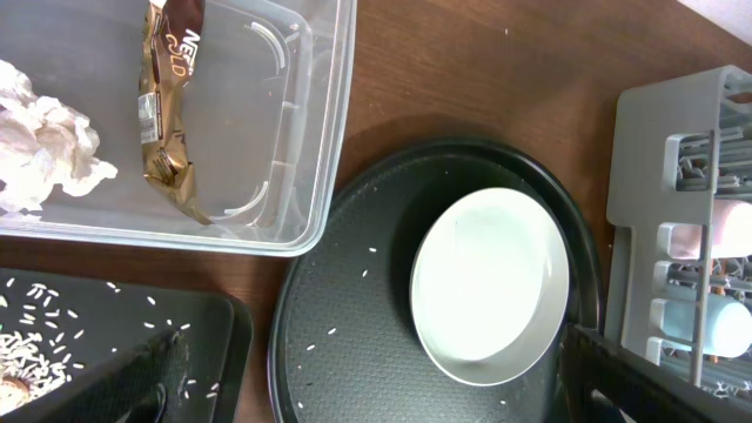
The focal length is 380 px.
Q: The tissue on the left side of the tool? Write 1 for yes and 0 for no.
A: 1
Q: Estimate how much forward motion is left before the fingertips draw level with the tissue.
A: 13.4 cm
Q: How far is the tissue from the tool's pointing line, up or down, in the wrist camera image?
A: Up: 1.8 cm
